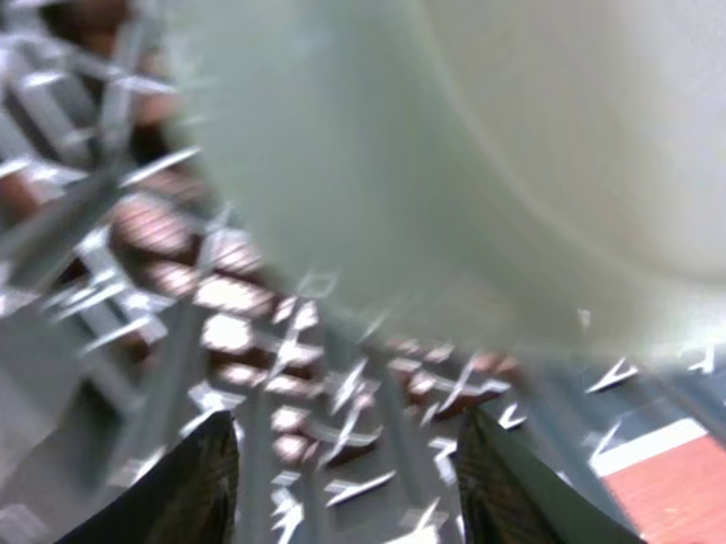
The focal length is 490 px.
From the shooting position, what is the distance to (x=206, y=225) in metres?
0.177

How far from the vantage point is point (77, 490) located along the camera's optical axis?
0.153 meters

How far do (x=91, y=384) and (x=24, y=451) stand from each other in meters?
0.042

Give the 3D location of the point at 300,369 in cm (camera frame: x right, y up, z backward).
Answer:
(-2.8, -4.3, -21.7)

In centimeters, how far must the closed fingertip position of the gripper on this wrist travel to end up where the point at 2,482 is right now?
10.3

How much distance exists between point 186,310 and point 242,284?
24 mm

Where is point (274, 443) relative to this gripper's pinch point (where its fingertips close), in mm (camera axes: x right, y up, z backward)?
(-32, -34, -101)

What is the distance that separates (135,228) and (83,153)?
1.22 inches

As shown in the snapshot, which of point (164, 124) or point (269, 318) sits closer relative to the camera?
point (164, 124)

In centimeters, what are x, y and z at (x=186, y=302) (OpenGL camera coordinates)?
(-6.8, -1.2, -18.7)

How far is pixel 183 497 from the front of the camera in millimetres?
77

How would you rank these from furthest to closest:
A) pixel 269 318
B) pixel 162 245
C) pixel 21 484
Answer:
pixel 269 318 → pixel 162 245 → pixel 21 484

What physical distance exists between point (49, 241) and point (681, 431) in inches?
10.73

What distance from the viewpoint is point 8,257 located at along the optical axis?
3.81 inches

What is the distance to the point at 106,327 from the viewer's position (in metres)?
0.182

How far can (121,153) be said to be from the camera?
0.518 feet

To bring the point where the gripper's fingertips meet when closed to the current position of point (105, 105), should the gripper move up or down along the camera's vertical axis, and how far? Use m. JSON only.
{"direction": "up", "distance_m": 0.087}

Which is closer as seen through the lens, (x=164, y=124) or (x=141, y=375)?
(x=164, y=124)

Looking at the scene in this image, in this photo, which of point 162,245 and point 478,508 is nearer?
point 478,508

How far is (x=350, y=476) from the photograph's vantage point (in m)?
0.241

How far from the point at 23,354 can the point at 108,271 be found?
0.123ft

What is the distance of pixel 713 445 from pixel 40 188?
1.208 ft

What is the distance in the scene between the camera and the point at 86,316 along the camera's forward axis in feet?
0.586

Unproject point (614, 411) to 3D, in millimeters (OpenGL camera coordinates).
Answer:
(123, -69, -245)

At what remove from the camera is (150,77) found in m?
0.150

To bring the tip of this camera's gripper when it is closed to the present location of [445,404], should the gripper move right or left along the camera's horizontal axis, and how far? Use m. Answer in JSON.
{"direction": "right", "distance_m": 0.041}

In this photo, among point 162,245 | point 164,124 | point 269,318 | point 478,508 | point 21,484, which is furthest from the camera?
point 269,318
